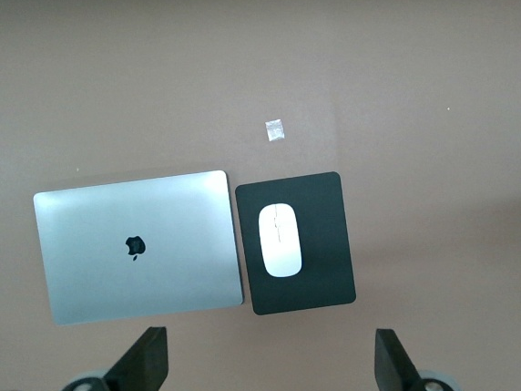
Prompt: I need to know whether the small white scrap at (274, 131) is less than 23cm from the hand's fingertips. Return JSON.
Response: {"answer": false}

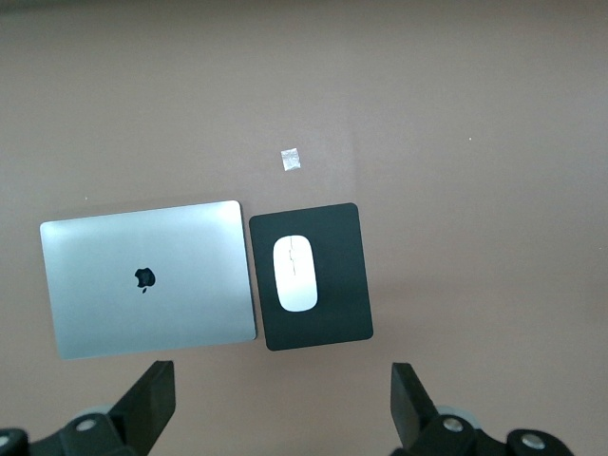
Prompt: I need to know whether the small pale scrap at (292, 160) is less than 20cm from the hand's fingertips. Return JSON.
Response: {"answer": false}

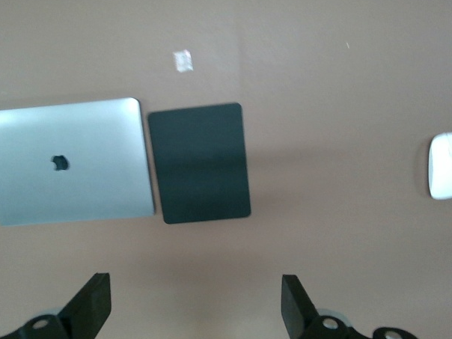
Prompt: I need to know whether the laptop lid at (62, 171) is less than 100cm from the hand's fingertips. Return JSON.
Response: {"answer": true}

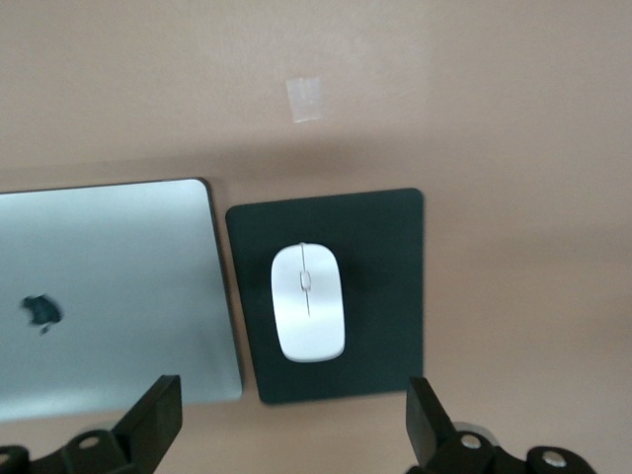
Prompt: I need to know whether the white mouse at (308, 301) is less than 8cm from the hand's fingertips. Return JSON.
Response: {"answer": false}

